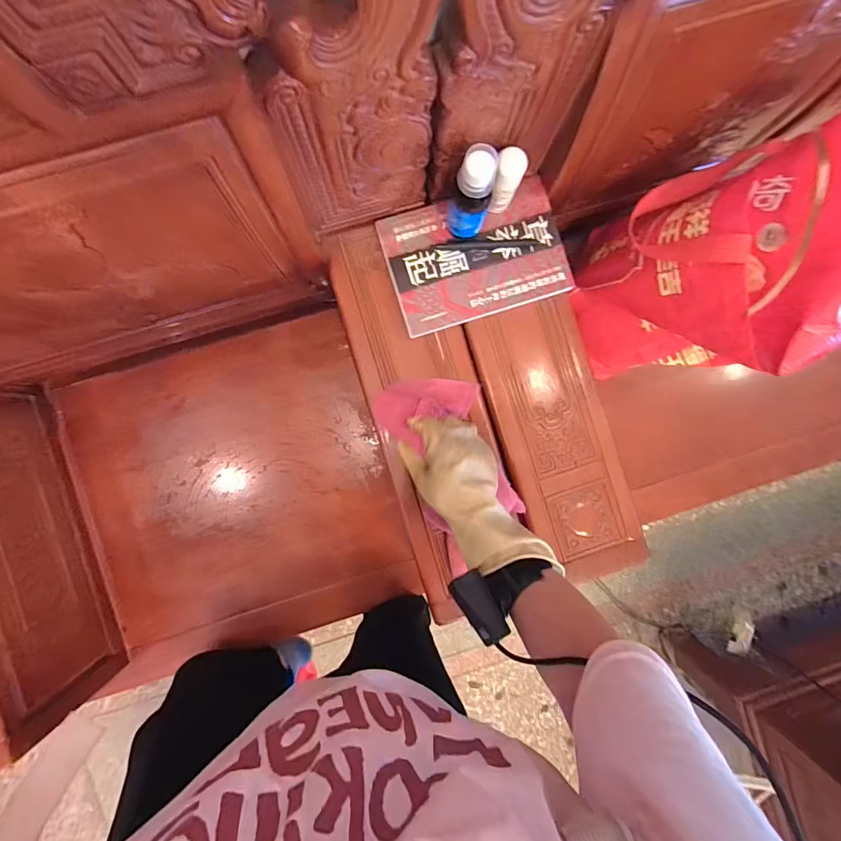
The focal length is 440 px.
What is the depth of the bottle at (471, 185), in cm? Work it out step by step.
Endpoints: (484, 144), (460, 240)
True size ≈ 11.6 cm
Size in pixels = √((484 − 460)² + (240 − 144)²) = 99 px
Distance from the camera = focal length × true size / size in pixels = 440 × 11.6 / 99 = 51.6 cm
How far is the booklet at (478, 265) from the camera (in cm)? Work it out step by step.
Endpoints: (390, 280), (557, 229)
True size ≈ 23.2 cm
Size in pixels = √((557 − 390)² + (280 − 229)²) = 175 px
Distance from the camera = focal length × true size / size in pixels = 440 × 23.2 / 175 = 58.3 cm
